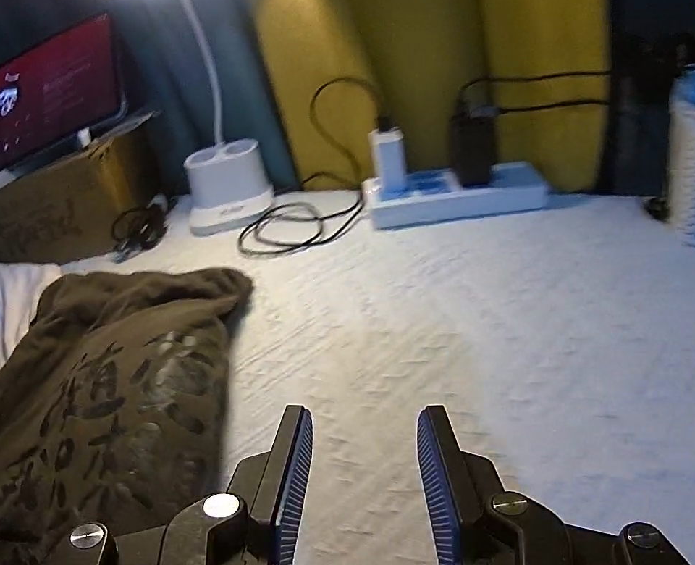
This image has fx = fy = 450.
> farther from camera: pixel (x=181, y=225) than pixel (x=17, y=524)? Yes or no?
Yes
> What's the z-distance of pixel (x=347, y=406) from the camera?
About 27.8cm from the camera.
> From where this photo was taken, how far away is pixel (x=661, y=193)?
40.0cm.
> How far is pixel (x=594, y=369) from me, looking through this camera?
Looks like 25.7cm.
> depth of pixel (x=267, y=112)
It's 49.1cm away.
